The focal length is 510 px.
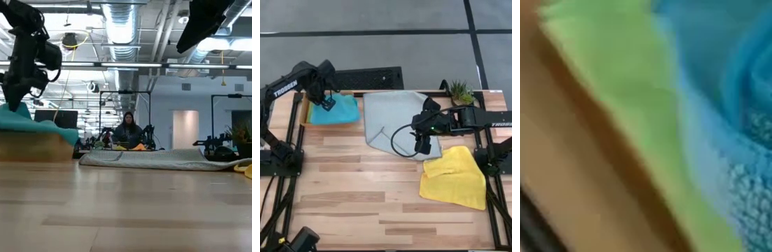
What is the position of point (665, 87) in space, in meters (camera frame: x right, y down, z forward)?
(0.009, -0.015, 0.211)

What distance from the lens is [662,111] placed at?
0.215 meters

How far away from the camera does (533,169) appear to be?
0.210 m

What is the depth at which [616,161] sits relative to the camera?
24.4 cm

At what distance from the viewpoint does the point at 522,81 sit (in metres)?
0.228

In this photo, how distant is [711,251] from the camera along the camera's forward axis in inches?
8.98

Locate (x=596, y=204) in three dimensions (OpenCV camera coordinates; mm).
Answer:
(-21, 34, 228)

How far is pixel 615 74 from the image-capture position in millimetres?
214

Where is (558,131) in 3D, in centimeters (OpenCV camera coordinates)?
(-3.6, 0.3, 22.9)

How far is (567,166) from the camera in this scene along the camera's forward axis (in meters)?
0.225

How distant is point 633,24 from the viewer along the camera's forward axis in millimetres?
203

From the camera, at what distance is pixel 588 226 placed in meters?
0.221
